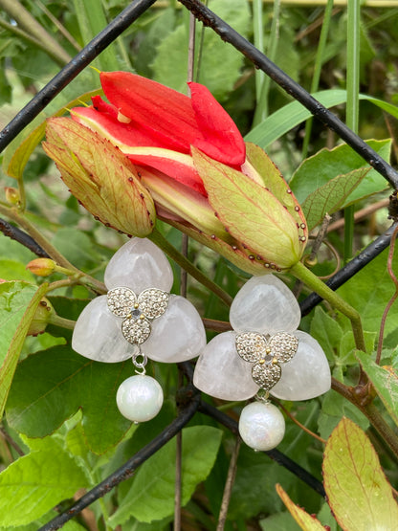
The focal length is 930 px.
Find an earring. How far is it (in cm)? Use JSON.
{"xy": [139, 324], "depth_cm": 23.0}
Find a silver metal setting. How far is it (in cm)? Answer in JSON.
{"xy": [266, 355], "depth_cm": 22.8}
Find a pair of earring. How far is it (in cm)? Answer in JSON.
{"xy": [185, 340], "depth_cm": 23.2}
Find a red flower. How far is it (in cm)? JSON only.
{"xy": [177, 171], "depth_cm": 21.7}
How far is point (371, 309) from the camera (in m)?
0.277
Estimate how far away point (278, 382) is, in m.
0.234
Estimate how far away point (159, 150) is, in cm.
22.1
